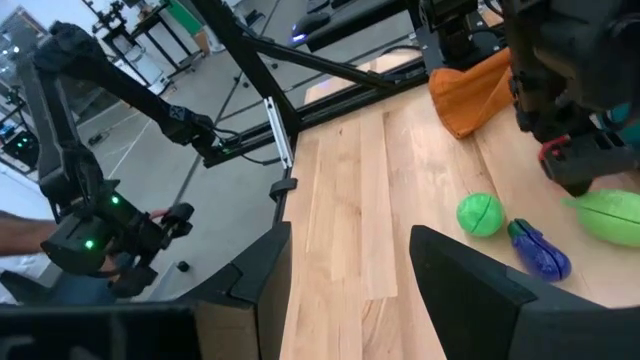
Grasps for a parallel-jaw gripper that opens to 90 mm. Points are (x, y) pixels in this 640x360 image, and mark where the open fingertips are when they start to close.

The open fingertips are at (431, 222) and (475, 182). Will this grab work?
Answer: No

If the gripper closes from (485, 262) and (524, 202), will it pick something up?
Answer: No

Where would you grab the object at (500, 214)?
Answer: [[460, 238], [503, 203]]

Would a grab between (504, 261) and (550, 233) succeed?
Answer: Yes

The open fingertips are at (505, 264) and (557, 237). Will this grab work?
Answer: Yes

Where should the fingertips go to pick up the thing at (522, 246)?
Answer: [[511, 266], [558, 243]]

